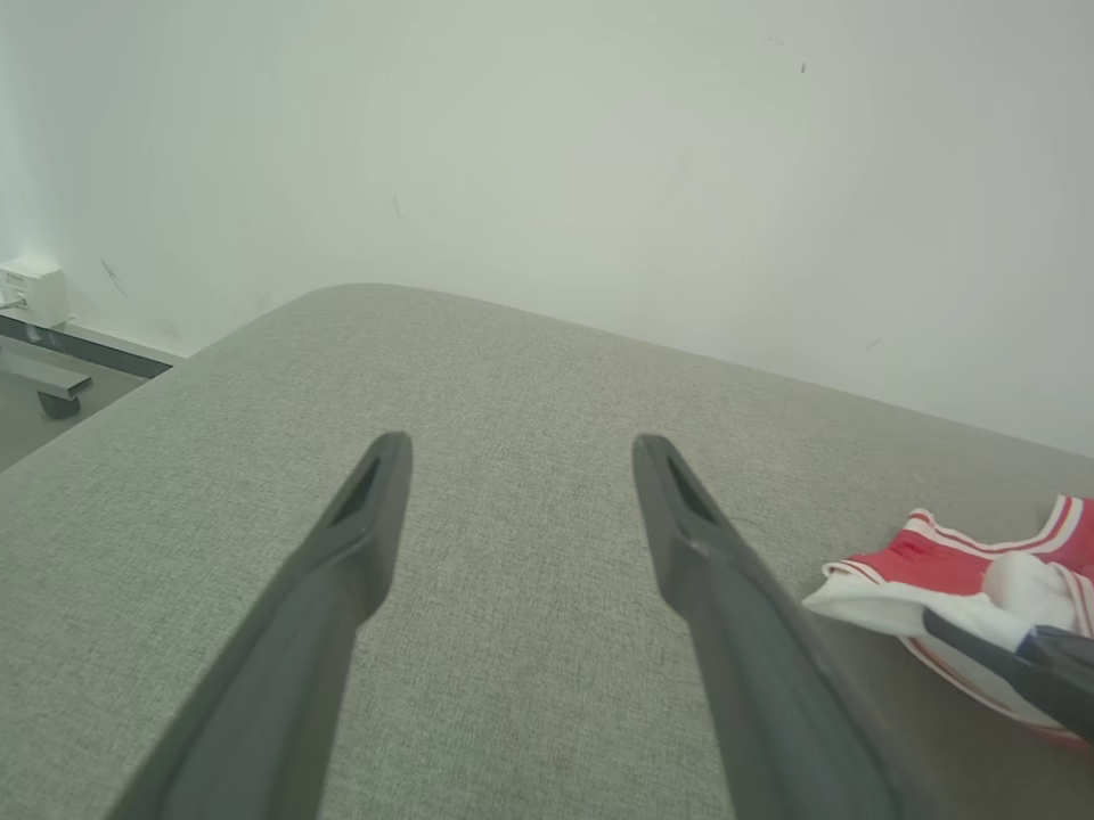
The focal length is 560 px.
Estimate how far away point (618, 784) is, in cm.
18.1
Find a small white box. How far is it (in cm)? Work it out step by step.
Position in the image: (32, 280)
Opposite edges: (26, 259), (43, 327)
Size in the image = √((43 − 26)² + (327 − 259)²) = 70 px
Physical size ≈ 10.9 cm
Distance from the camera = focal length × physical size / size in the image = 560 × 10.9 / 70 = 87.2 cm
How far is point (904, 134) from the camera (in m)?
0.52
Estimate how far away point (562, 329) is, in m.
0.48
